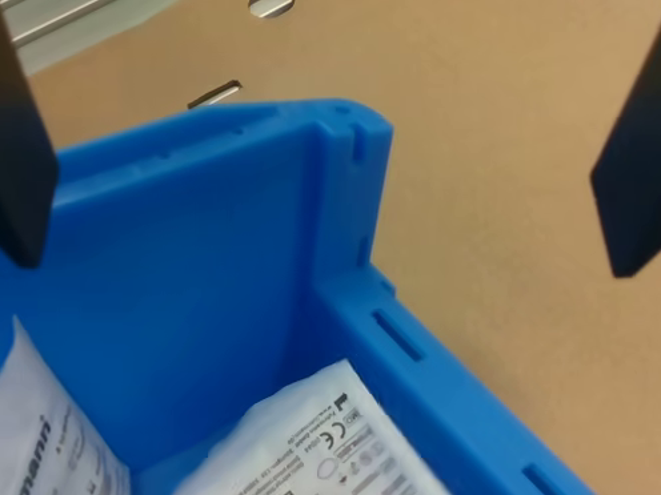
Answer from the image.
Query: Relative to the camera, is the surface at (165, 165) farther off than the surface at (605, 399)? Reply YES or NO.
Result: NO
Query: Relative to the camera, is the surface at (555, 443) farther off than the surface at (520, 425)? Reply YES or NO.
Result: YES
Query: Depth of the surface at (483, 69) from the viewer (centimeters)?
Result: 38.4 centimeters
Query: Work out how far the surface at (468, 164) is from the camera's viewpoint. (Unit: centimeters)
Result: 34.8 centimeters
